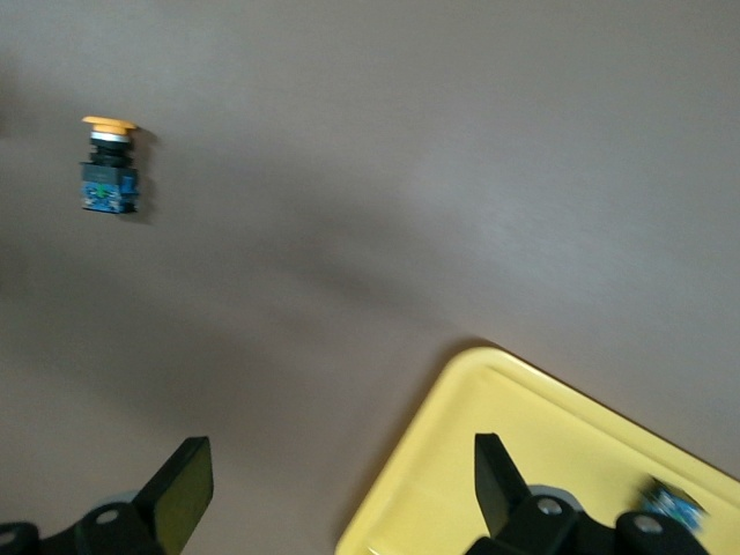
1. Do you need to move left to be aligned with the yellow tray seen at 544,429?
no
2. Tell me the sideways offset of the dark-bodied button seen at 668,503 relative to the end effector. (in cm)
25 centimeters right
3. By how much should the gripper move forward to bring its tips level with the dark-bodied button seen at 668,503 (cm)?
17 centimeters
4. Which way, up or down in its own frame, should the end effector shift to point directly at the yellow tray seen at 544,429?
down
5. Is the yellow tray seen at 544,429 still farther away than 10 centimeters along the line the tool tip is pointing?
yes
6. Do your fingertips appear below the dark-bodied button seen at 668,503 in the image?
no
